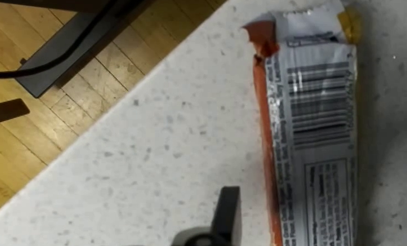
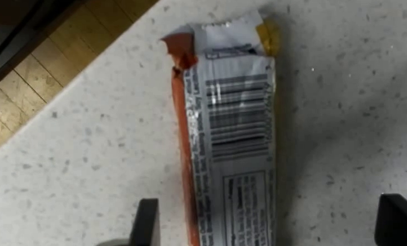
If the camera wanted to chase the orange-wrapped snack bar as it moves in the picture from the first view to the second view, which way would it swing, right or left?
left
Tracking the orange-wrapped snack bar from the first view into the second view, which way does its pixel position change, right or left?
left
